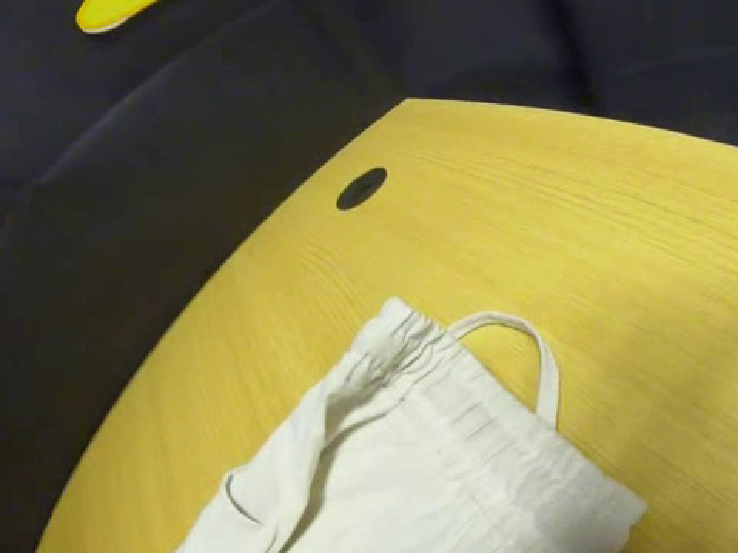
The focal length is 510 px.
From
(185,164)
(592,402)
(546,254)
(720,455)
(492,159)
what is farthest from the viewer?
(185,164)

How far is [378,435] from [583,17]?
0.551m

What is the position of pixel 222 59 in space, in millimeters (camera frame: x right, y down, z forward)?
(-160, -248, 440)

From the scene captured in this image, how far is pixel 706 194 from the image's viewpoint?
194mm

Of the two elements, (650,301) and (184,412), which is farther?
(184,412)

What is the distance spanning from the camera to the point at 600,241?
21.6cm

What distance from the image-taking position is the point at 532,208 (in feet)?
0.871

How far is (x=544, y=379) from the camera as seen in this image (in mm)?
176

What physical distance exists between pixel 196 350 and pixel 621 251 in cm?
36.0

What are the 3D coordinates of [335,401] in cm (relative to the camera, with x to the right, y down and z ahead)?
(-1.7, 6.3, 21.8)

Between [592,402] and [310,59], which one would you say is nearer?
[592,402]

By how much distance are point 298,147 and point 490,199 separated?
302 mm

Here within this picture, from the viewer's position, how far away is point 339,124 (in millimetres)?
542

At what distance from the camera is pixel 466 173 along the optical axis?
33.8 cm

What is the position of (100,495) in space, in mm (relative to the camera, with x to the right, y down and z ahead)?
(-290, 220, 405)

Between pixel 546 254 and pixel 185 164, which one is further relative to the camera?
pixel 185 164

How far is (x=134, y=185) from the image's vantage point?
45.7 centimetres

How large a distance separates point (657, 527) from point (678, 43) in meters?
0.559

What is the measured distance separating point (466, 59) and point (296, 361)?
1.494ft

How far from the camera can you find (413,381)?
21.0cm

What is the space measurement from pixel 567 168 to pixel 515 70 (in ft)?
1.159

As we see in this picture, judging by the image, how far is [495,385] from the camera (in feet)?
0.604

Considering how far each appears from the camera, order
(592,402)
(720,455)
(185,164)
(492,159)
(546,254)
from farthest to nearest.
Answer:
(185,164)
(492,159)
(546,254)
(592,402)
(720,455)
